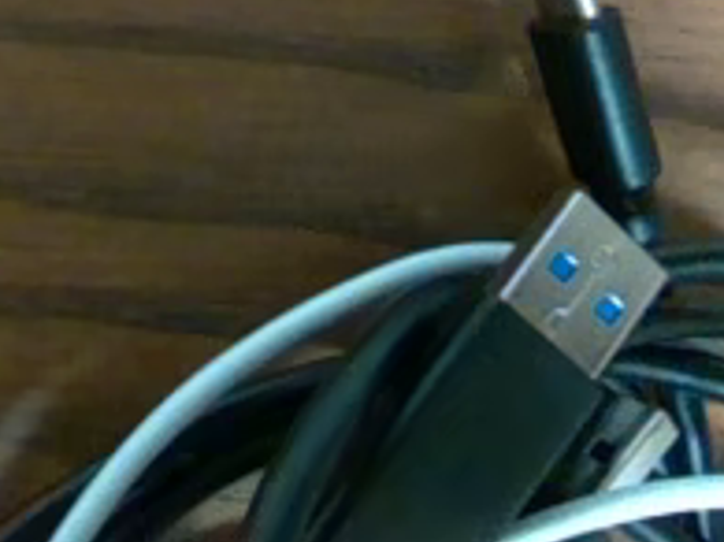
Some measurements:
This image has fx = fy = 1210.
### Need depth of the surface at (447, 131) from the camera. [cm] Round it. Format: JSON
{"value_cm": 13}

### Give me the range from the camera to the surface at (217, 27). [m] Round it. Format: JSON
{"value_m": 0.13}

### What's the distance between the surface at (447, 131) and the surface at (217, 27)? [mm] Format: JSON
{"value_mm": 28}

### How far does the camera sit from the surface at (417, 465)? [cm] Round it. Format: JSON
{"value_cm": 11}

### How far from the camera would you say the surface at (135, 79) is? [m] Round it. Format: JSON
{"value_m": 0.12}

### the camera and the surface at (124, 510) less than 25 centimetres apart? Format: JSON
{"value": true}

